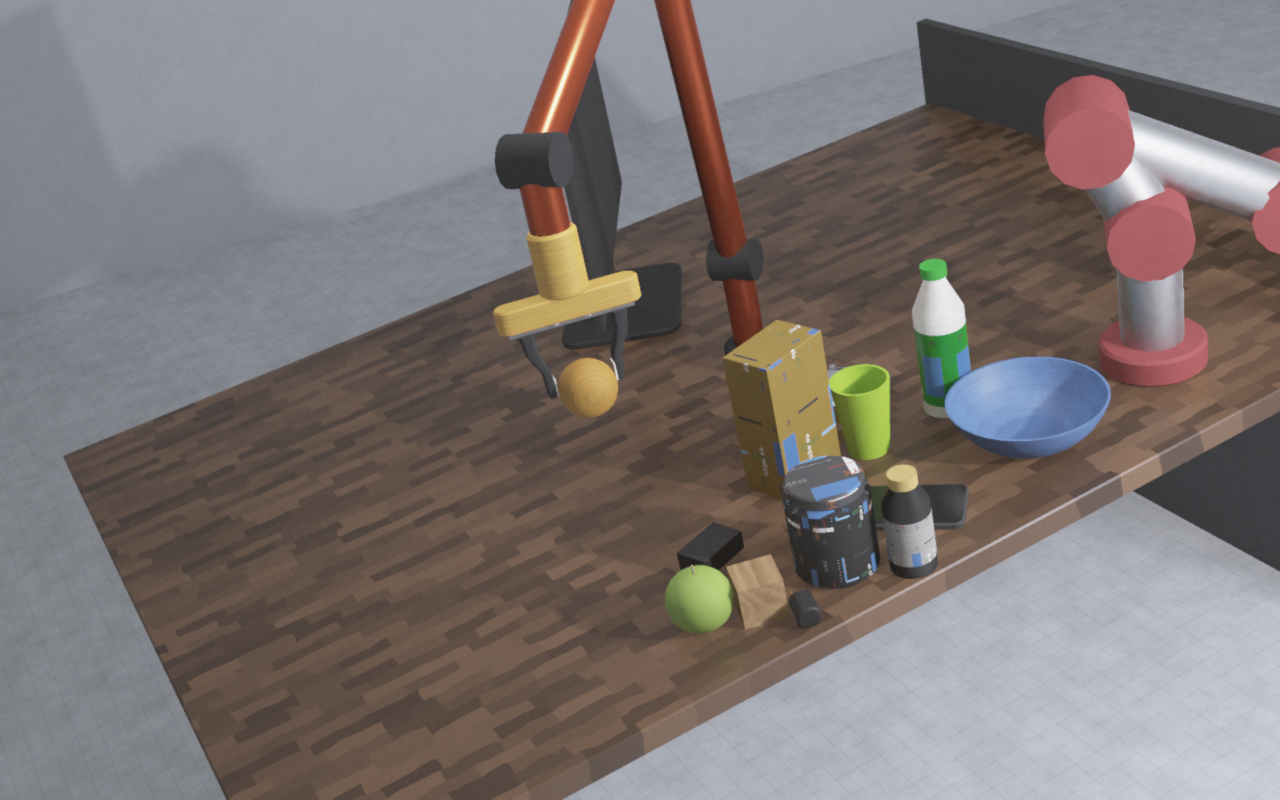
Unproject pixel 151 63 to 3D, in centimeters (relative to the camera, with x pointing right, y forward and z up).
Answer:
(-132.2, 427.6, 91.1)

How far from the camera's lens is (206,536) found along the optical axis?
196.6 centimetres

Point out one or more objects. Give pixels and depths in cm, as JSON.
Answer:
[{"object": "box", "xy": [780, 403], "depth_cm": 172.2}]

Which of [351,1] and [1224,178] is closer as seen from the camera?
[1224,178]

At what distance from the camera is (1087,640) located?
238.5 cm

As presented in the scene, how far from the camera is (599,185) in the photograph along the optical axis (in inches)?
86.29

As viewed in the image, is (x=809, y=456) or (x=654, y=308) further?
(x=654, y=308)

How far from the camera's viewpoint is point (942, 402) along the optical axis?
6.090ft

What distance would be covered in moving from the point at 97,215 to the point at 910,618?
9.368 ft

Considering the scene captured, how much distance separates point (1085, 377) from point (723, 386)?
1.524 feet

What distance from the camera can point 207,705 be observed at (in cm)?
166.6

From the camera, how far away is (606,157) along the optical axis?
2316mm

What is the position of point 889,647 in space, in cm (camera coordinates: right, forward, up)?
(38.9, 246.1, -38.6)

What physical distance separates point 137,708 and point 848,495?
1.620 meters

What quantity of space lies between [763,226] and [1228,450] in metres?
0.793

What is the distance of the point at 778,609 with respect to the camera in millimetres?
1594

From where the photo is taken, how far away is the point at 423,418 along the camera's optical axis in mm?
2121

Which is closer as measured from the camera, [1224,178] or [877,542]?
[877,542]
